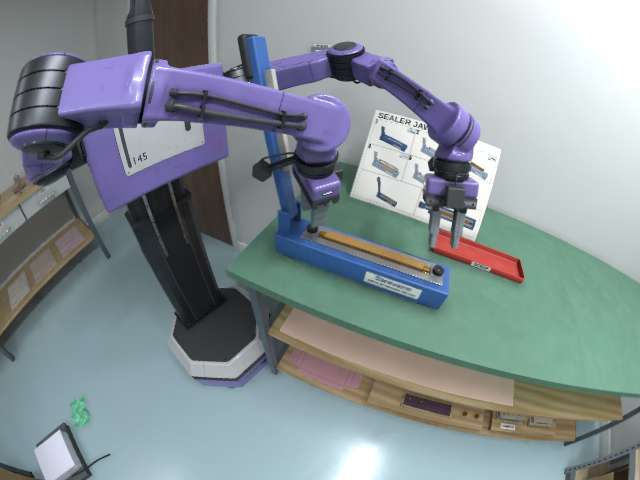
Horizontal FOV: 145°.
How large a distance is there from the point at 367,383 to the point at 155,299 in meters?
1.339

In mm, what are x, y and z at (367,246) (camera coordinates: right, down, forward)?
(98, 13, 517)

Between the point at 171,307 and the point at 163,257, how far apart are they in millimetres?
771

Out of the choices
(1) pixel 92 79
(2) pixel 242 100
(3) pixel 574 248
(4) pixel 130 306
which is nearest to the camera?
(1) pixel 92 79

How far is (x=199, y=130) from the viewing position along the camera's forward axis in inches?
19.15

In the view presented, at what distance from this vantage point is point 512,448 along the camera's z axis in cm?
72.2

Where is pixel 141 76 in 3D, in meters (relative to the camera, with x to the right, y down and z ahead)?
(-0.147, -0.135, 0.141)

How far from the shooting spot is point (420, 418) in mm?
863

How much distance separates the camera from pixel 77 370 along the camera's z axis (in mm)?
859

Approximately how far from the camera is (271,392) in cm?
103.5

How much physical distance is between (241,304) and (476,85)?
4.307 ft

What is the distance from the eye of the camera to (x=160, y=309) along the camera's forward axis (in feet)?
4.276

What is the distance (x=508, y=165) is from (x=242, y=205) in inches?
53.94

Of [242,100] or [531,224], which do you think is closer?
[242,100]

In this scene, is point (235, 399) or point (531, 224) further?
point (235, 399)

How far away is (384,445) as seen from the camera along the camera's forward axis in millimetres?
851

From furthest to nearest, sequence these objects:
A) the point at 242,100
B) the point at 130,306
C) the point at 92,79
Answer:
the point at 130,306 → the point at 242,100 → the point at 92,79

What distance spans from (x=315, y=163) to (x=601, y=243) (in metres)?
1.320

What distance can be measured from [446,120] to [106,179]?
619 mm

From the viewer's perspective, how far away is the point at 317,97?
28.4cm

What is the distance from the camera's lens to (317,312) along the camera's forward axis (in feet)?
1.585

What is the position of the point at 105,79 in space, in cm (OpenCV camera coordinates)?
(-18.1, -13.5, 12.7)
